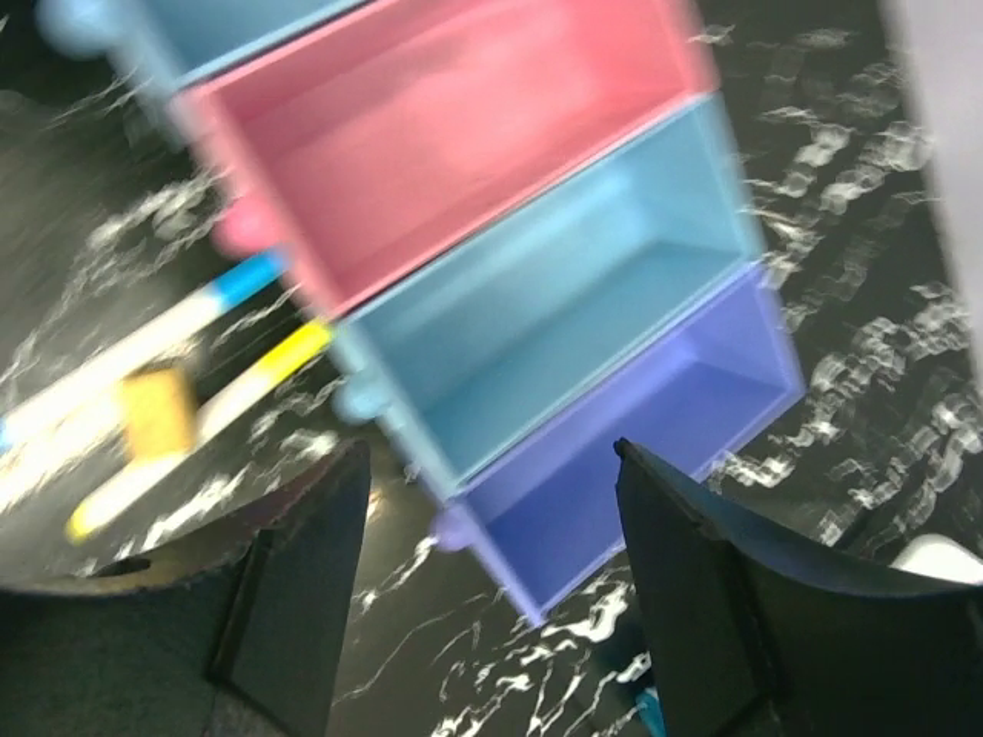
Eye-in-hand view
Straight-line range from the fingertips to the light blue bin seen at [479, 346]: 0.14 metres.
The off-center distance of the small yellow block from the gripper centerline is 0.13 metres left.
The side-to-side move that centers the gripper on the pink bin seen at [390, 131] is 0.04 metres left.
